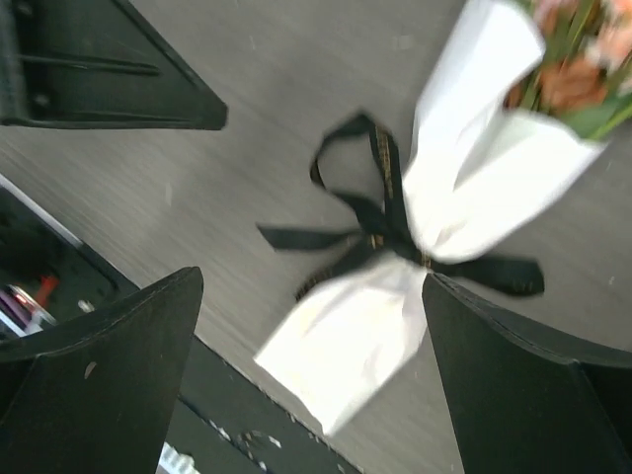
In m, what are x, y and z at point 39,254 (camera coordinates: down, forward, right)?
(0.018, 0.398, -0.288)

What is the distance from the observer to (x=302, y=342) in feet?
1.072

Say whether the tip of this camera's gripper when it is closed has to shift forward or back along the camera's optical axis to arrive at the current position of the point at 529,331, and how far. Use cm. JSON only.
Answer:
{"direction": "back", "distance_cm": 6.0}

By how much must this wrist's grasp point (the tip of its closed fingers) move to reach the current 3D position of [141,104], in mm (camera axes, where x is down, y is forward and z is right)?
(-75, 16, -73)

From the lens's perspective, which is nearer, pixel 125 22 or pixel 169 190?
pixel 125 22

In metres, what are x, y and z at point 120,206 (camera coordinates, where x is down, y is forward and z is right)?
(-0.032, 0.419, -0.214)

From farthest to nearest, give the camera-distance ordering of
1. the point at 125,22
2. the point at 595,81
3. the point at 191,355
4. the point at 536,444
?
the point at 191,355, the point at 595,81, the point at 125,22, the point at 536,444

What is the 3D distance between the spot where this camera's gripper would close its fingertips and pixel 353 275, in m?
0.187

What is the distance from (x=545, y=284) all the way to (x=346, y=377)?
0.210 meters

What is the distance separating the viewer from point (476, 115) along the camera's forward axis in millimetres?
315

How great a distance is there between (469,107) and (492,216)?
0.300 ft

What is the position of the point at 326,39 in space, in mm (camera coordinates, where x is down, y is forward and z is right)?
(-209, 407, 9)

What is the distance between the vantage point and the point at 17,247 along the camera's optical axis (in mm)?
371

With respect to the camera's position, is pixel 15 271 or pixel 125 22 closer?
pixel 125 22

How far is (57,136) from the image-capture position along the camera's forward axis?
43.5 cm

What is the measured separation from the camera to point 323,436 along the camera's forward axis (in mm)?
378

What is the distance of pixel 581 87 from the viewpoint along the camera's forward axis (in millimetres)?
311

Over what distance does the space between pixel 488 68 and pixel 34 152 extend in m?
0.480

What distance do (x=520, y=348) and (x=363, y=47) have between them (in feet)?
1.278

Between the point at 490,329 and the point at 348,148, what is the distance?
0.322 metres

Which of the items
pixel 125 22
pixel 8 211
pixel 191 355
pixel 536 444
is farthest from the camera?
pixel 8 211

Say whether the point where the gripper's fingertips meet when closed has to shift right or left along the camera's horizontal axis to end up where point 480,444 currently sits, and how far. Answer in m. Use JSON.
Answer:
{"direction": "right", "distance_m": 0.045}

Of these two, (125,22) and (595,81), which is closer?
(125,22)

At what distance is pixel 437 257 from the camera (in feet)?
1.076

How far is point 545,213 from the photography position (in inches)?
14.48

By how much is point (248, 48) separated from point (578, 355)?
429 mm

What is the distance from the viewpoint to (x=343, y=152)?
396 millimetres
